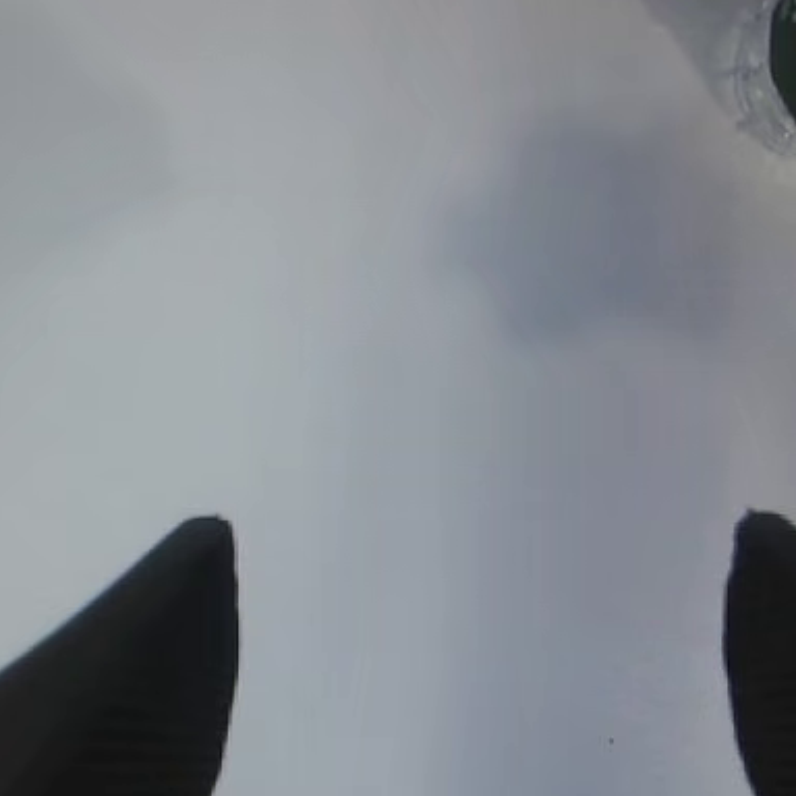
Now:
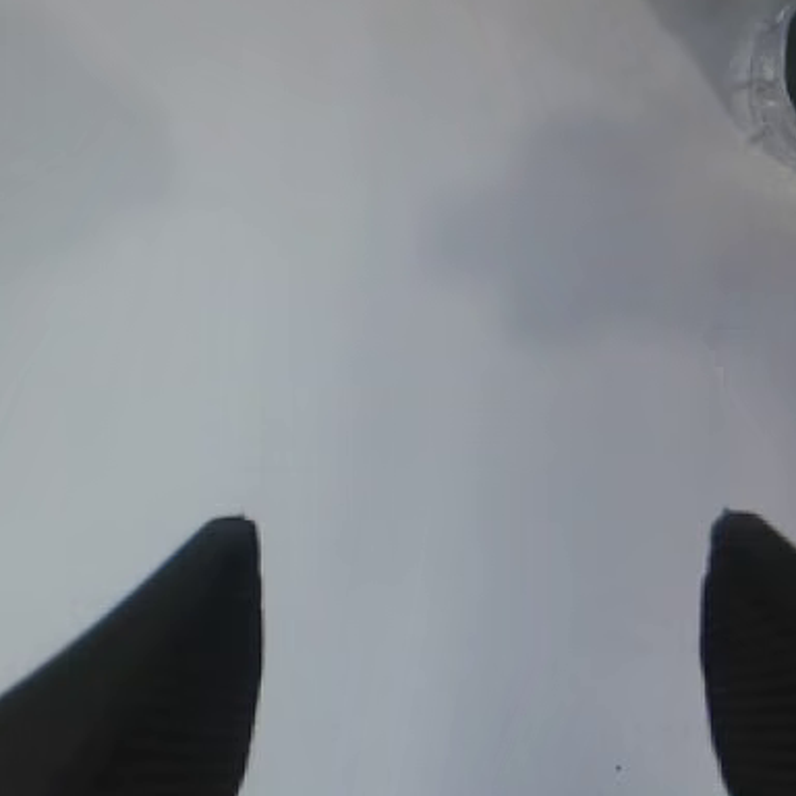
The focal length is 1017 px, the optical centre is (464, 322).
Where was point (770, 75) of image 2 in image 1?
[755, 62]
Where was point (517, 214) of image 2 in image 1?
[509, 200]
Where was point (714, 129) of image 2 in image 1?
[701, 116]
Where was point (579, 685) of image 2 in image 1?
[574, 660]
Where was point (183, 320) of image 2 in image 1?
[183, 304]
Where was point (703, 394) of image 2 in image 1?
[693, 375]
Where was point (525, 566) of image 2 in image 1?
[520, 545]
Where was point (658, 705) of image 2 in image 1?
[651, 680]
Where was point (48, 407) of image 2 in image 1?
[52, 390]
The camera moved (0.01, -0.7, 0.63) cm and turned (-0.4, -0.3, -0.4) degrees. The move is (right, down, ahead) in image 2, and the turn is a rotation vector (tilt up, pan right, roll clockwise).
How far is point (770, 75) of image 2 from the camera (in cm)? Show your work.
In image 1: (755, 62)
Lens distortion: small
Corrected for the turn = (755, 62) rotated by (0.4, 0.3, 0.4) degrees = (763, 56)
Disparity in y = 56 - 75 = -19 px
Pixels from centre = 56 - 322 = -266 px
Depth = (focal length * move down - pixels from centre * move ahead) / disparity = (1017 * (-0.7) - (-266) * 0.63) / (-19) = (-711.9 - (-167.58)) / (-19) = -544.32 / (-19) = 28.6 cm
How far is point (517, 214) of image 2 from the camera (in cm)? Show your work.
In image 1: (509, 200)
Lens distortion: small
Corrected for the turn = (509, 200) rotated by (0.4, 0.3, 0.4) degrees = (515, 193)
Disparity in y = 193 - 214 = -21 px
Pixels from centre = 193 - 322 = -129 px
Depth = (focal length * move down - pixels from centre * move ahead) / disparity = (1017 * (-0.7) - (-129) * 0.63) / (-21) = (-711.9 - (-81.27)) / (-21) = -630.63 / (-21) = 30.0 cm
